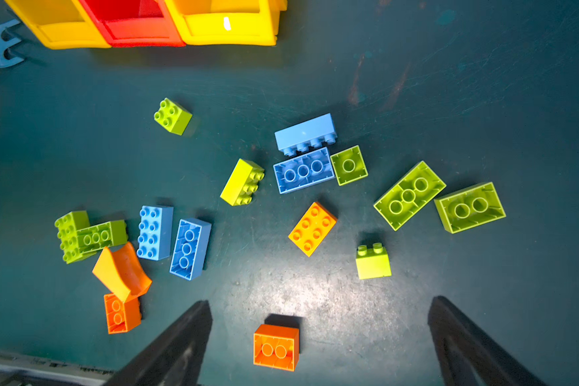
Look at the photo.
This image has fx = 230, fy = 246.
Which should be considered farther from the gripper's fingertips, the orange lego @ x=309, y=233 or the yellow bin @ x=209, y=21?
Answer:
yellow bin
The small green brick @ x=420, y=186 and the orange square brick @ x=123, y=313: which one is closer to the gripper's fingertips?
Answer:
small green brick
